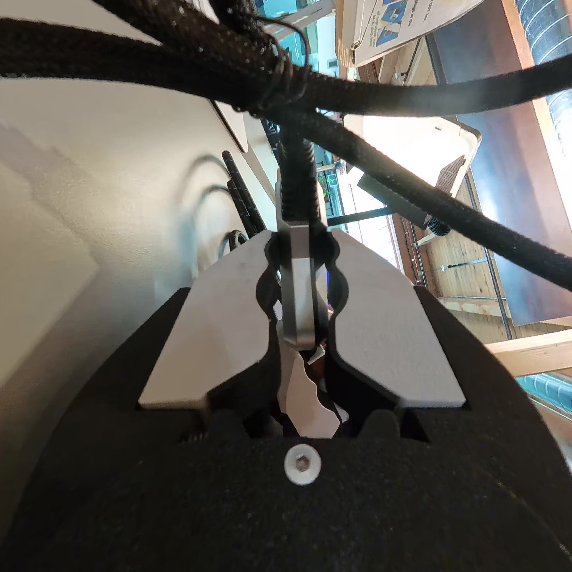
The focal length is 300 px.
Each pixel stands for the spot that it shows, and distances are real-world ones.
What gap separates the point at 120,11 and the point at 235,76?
0.020 meters

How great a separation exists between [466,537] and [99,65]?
0.304 ft

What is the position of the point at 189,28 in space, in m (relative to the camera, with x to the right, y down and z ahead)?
(-0.016, -0.044, 0.048)

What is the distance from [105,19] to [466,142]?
59.3 cm

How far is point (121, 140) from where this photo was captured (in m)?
0.122

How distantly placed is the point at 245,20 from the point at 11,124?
0.066 m

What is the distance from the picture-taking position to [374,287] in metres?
0.092

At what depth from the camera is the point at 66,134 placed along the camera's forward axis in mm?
95

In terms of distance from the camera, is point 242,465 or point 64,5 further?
point 64,5

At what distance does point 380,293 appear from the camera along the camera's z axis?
3.53 inches

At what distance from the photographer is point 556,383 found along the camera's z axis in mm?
2136

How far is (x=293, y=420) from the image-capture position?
19.1 centimetres

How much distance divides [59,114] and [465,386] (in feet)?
0.439

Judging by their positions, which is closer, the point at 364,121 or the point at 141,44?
the point at 141,44

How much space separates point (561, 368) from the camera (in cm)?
173.2

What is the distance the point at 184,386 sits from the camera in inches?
2.75

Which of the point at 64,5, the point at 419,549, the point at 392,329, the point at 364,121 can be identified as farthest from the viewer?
the point at 364,121

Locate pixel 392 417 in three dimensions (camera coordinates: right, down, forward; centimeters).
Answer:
(2.1, 2.5, 6.1)

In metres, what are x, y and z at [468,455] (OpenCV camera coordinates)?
(0.033, 0.030, 0.056)

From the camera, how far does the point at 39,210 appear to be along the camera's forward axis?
8.3cm

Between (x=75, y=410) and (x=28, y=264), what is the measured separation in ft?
0.126

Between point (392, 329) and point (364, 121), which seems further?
point (364, 121)

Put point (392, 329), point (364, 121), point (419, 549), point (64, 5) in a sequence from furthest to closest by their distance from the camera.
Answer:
point (364, 121), point (64, 5), point (392, 329), point (419, 549)
